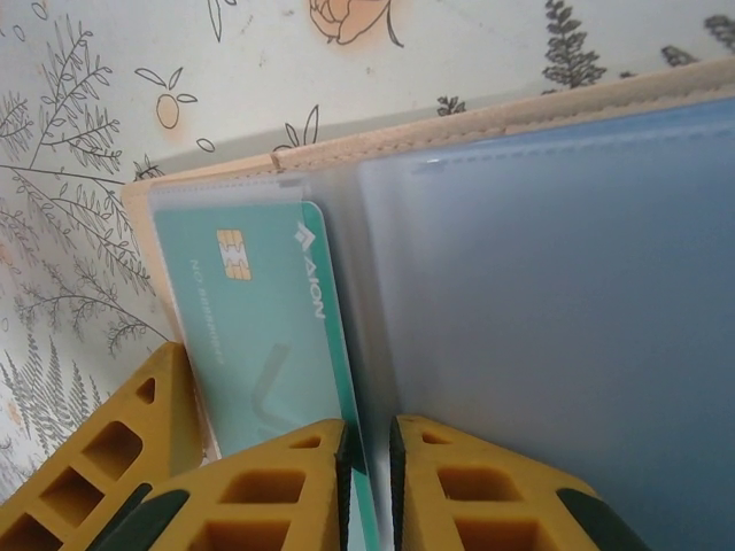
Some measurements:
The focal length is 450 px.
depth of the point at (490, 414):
3.2 inches
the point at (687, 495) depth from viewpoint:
2.6 inches
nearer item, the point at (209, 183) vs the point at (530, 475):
the point at (530, 475)
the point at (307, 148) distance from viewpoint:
3.5 inches
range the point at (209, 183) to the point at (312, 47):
1.4 inches
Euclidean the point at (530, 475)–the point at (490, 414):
0.6 inches
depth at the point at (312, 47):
3.2 inches
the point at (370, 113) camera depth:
3.1 inches
